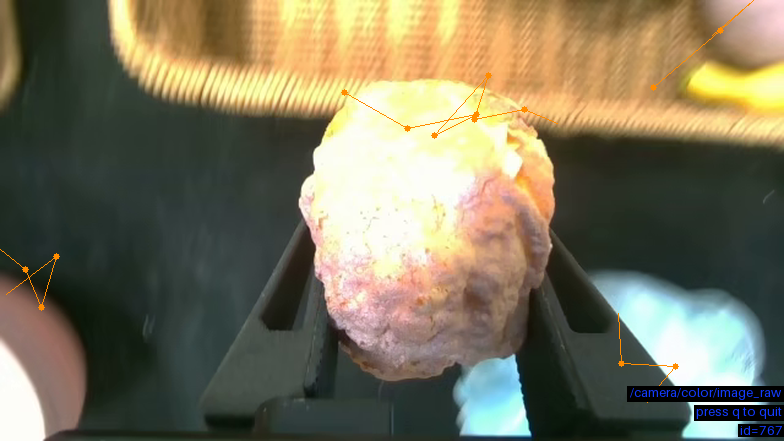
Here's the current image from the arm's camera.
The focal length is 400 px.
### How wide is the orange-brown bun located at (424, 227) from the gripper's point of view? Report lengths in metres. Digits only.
0.049

